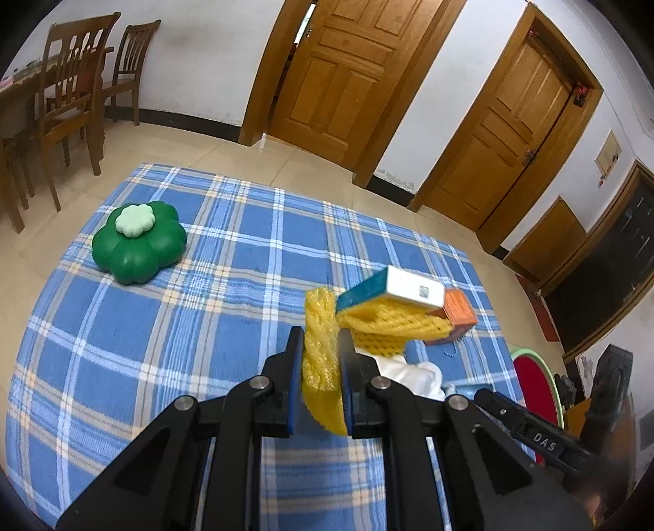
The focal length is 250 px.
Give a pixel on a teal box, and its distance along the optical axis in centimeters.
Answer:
(392, 288), 15.2 centimeters

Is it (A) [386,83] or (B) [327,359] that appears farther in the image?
(A) [386,83]

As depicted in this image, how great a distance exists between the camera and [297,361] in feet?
0.31

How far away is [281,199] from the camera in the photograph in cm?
31.6

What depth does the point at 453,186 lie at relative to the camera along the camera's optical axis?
6.020 ft

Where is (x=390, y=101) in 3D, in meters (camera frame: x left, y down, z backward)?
(-0.445, -1.145, -1.380)

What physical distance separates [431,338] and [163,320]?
211mm

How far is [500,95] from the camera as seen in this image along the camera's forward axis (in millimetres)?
1176

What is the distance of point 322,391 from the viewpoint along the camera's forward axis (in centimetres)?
9.8

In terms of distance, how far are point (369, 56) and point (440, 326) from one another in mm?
1858

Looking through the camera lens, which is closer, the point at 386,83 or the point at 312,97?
the point at 386,83

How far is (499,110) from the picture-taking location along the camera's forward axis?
1265mm

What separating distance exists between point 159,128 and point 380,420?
2217 millimetres

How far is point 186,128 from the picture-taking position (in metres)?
1.49

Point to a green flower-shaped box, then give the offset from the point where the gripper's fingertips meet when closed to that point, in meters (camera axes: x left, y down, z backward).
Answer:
(138,242), offset (0.153, -0.057, -0.036)

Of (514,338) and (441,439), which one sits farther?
(514,338)

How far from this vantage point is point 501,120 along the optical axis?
1.32m

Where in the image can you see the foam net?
[322,360]

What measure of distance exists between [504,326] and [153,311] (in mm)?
1790

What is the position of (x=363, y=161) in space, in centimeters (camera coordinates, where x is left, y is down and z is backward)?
(-27.7, -77.8, -166.1)
